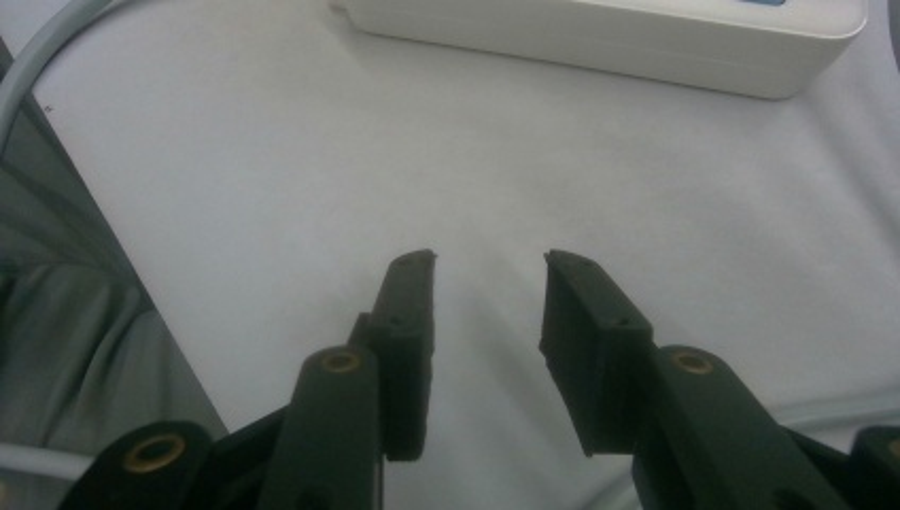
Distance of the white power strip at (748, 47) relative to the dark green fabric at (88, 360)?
Approx. 27.6 centimeters

